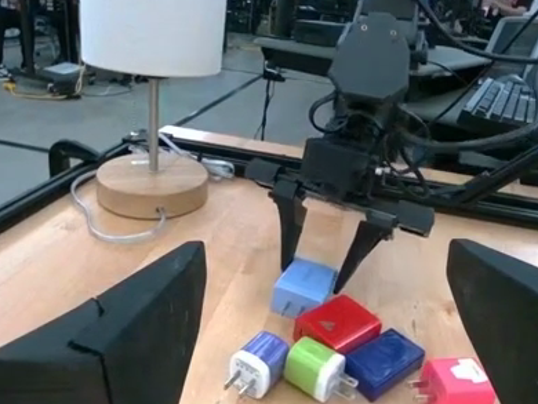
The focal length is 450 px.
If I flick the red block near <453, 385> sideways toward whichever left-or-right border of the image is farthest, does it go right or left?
Left.
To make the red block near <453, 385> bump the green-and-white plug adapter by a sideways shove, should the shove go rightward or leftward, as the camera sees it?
Leftward.
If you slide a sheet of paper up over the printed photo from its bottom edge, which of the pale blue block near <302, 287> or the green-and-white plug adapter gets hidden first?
The green-and-white plug adapter.
